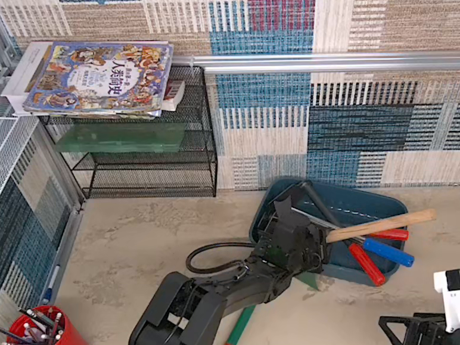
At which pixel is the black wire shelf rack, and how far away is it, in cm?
(170, 155), 117.3 cm
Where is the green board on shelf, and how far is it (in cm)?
(144, 138), 102.4 cm
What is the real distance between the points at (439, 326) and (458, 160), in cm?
69.3
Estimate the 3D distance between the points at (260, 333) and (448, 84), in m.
0.71
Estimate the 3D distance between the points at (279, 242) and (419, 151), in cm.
57.9
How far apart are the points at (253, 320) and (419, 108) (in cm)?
63.9
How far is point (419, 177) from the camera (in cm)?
125.5
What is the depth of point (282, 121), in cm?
111.2
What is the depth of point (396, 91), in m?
1.05
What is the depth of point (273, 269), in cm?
80.3
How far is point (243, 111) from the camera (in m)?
1.08
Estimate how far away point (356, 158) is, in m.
1.20
